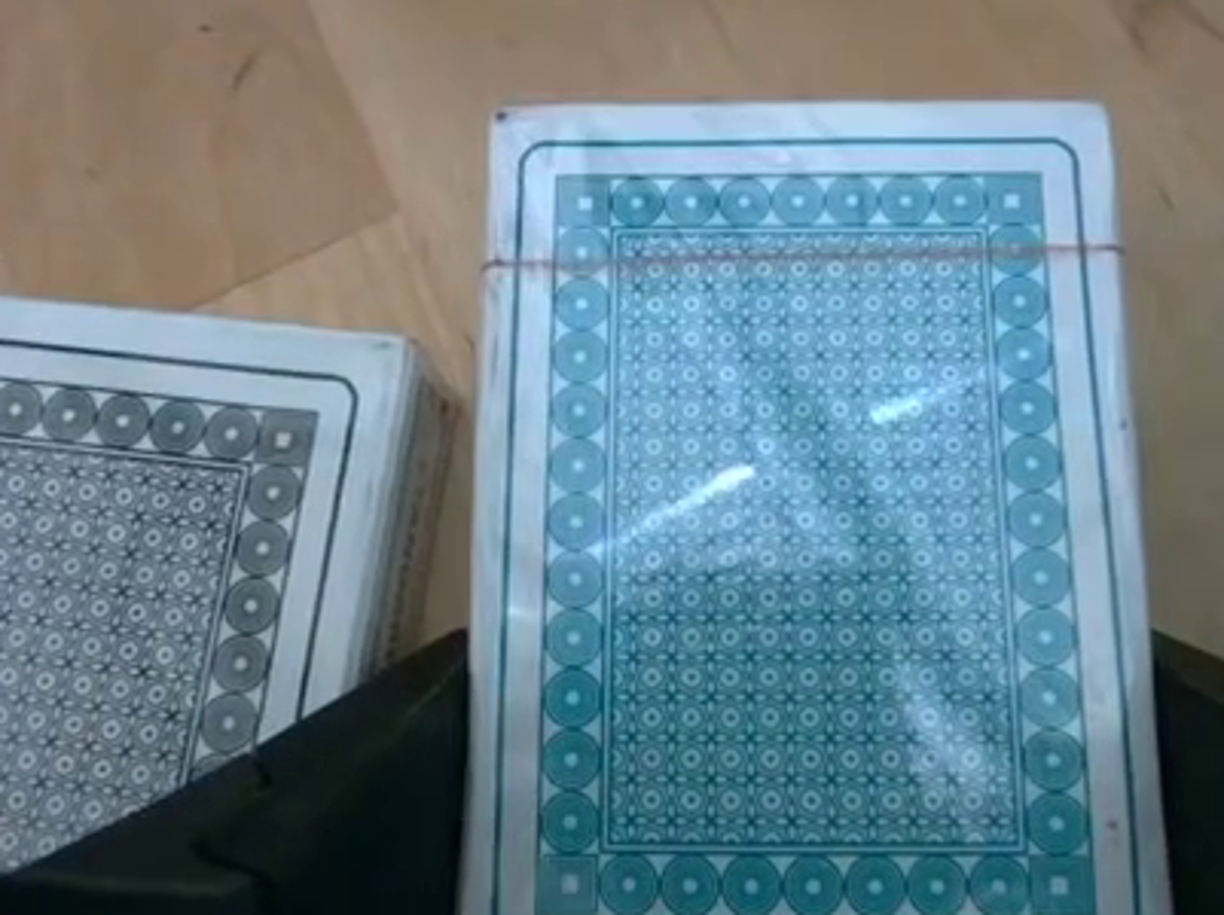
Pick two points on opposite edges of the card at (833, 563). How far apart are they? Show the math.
Real size: about 6.4 cm
Opposite edges: (480, 566), (1139, 561)
Size in pixels = sqrt((1139 - 480)^2 + (566 - 561)^2) = 659 px
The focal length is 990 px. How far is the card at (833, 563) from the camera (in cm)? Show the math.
Distance = focal length * real size / size in pixels = 990 * 6.4 / 659 = 9.6 cm
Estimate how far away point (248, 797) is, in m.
0.067
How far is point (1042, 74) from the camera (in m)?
0.126
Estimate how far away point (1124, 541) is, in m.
0.096
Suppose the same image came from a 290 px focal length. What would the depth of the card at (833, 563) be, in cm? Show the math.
Distance = focal length * real size / size in pixels = 290 * 6.4 / 659 = 2.8 cm
